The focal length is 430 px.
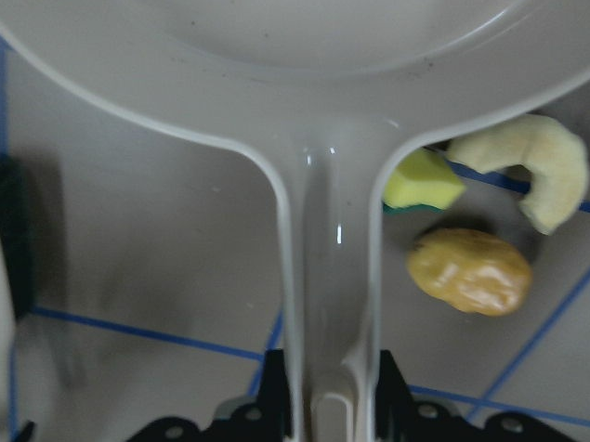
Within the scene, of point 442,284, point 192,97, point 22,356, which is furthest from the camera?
point 22,356

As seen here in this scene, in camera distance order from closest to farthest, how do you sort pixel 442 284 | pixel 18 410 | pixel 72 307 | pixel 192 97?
pixel 192 97 → pixel 442 284 → pixel 72 307 → pixel 18 410

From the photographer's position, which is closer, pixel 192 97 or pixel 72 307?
pixel 192 97

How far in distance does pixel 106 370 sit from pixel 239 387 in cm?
13.5

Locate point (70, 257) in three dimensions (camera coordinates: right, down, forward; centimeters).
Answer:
(-19.0, 3.1, 36.4)

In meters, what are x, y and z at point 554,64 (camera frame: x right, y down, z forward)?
(0.080, -0.048, 0.132)

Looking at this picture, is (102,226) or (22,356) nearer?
(102,226)

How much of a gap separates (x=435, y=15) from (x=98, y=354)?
414mm

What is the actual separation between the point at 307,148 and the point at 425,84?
0.166ft

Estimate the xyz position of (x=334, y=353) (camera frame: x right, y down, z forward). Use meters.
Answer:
(0.013, 0.044, 0.144)

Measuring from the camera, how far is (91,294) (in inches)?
15.13

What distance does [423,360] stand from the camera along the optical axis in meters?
0.427

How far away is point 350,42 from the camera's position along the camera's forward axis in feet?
0.575

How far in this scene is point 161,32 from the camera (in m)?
0.166

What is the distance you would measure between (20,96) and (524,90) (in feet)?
1.004

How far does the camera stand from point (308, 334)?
14.4 centimetres

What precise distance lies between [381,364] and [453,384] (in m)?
0.349

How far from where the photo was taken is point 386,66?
0.173 meters

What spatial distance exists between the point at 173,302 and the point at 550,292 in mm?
337

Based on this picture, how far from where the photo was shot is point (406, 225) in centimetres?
34.8

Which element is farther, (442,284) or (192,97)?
(442,284)

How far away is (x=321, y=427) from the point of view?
146 mm

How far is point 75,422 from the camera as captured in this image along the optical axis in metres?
0.479
